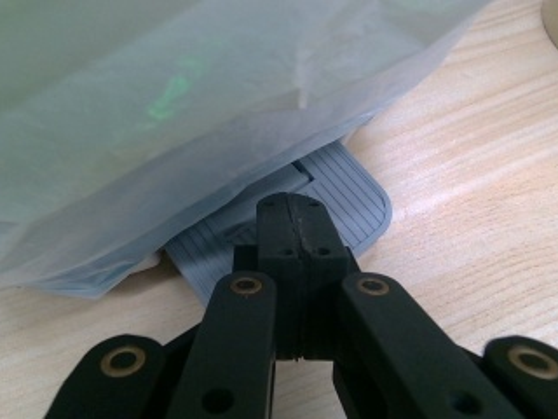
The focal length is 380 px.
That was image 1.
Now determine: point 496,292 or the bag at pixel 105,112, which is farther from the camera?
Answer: Point 496,292.
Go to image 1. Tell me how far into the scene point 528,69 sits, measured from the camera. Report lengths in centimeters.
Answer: Approximately 17.4 cm.
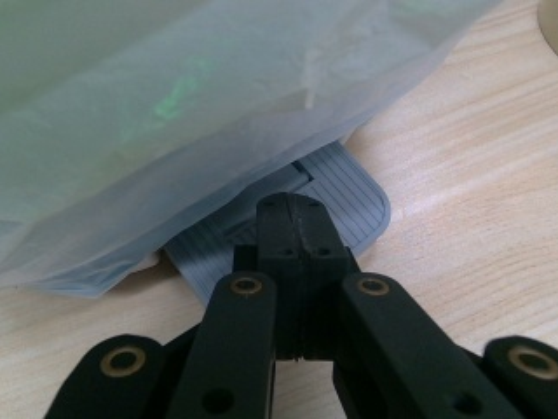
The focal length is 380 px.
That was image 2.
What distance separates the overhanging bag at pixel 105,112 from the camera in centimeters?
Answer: Approximately 3.9 cm.
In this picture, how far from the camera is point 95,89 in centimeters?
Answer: Approximately 3.8 cm.
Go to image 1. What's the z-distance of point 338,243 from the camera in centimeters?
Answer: Approximately 8.1 cm.
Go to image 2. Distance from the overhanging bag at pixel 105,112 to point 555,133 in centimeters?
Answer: Approximately 17.3 cm.
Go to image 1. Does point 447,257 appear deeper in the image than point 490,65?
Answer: No.
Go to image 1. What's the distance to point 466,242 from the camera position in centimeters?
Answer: Approximately 12.8 cm.
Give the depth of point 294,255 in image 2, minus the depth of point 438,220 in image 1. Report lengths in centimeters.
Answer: -5.7 cm.
